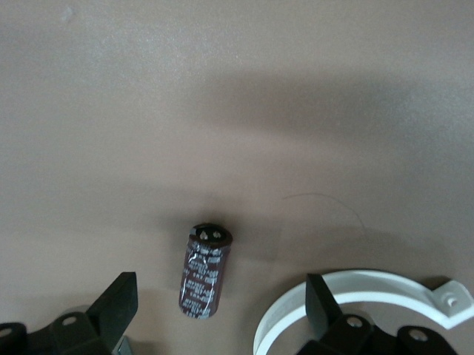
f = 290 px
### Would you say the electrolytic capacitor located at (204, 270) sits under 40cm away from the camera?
yes

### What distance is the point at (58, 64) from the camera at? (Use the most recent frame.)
17.8cm

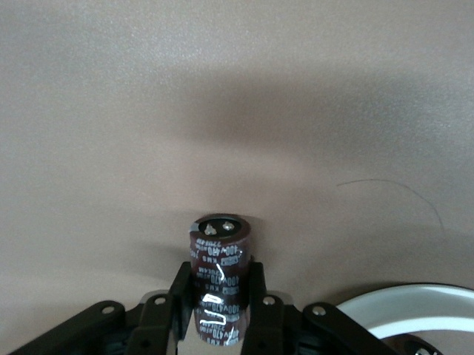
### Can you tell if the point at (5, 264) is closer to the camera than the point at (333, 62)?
no

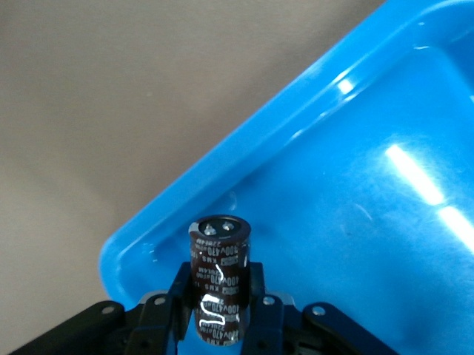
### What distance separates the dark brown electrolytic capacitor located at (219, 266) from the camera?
13.3cm

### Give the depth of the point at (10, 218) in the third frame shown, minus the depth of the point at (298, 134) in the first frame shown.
4.8cm

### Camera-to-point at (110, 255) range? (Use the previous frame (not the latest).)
16.5cm

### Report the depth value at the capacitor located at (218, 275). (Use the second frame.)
13.4cm

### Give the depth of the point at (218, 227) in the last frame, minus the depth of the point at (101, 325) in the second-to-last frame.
4.0cm

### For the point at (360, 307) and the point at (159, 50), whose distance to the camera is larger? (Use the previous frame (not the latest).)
the point at (360, 307)

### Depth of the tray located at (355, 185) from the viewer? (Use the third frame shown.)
16.2cm

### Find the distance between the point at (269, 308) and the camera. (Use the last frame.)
11.3cm

